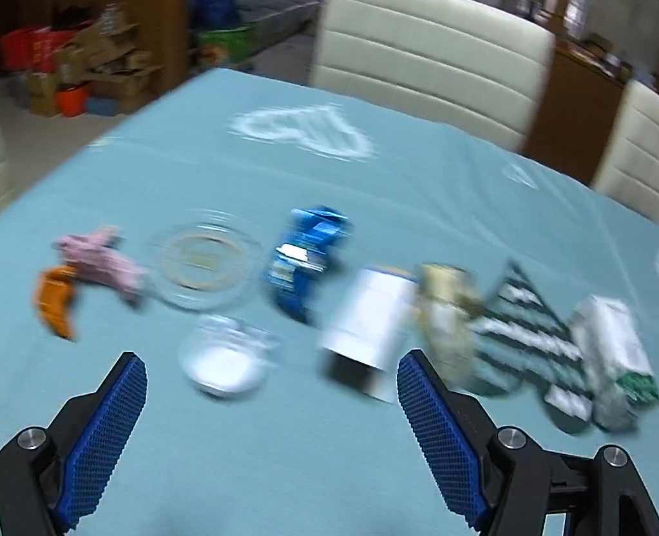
distance from camera to the small cup seen at 225,362?
A: 68 mm
B: 148 mm
C: 219 mm
D: 100 mm
C
what is distance of point 85,118 to the camera
A: 1305 mm
B: 1877 mm
B
At what distance from the camera does the carton seen at 370,337 appear?
A: 223 mm
B: 381 mm
A
Tell me how far it is between the small cup seen at 225,362 and the carton seen at 370,337.
A: 160 mm
B: 302 mm
C: 84 mm
C
Point 327,387 — depth?
A: 225 mm
B: 49 mm
C: 23 mm
D: 105 mm
A
which is deeper point 460,439 or point 8,254
A: point 8,254
B: point 460,439
A
